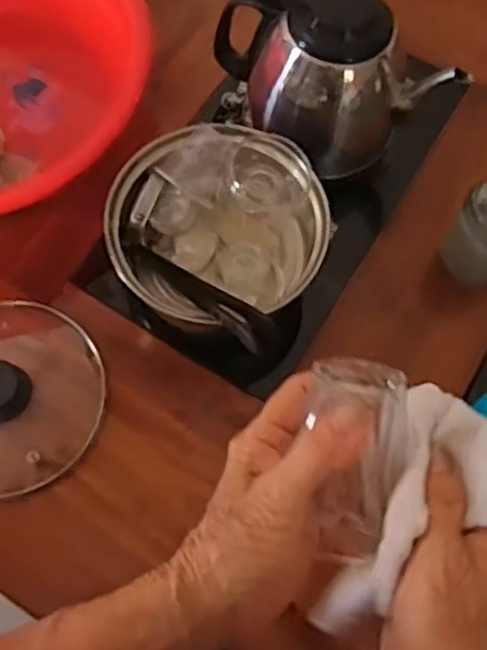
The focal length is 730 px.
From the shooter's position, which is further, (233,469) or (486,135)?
(486,135)

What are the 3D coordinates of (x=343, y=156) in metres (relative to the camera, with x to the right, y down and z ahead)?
(0.087, -0.147, 0.633)

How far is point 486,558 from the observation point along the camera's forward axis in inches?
12.34

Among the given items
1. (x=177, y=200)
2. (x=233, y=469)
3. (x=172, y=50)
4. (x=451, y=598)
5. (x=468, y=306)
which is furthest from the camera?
(x=172, y=50)

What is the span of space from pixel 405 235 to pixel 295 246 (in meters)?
0.117

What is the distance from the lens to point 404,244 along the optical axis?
638 millimetres

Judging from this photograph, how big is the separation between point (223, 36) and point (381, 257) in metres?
0.235

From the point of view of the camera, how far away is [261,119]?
2.013 feet

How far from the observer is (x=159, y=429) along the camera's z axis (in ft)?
1.869

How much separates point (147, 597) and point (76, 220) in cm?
39.9

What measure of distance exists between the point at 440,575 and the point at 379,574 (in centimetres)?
2.7

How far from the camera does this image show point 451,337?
0.609 meters

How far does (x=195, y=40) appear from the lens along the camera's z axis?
693 millimetres

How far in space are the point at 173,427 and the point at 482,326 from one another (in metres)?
0.270

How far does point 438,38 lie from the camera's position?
2.448 ft

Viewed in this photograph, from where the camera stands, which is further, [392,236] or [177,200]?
[392,236]

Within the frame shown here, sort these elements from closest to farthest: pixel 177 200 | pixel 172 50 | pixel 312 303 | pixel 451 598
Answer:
pixel 451 598 → pixel 177 200 → pixel 172 50 → pixel 312 303

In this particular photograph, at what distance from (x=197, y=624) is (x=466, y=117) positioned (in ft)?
1.735

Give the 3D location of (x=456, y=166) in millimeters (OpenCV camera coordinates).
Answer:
(194, -146, 669)

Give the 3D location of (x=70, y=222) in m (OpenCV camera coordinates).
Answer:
(-0.155, -0.093, 0.647)

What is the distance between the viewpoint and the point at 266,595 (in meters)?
0.331

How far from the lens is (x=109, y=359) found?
1.902ft

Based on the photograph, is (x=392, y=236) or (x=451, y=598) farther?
(x=392, y=236)
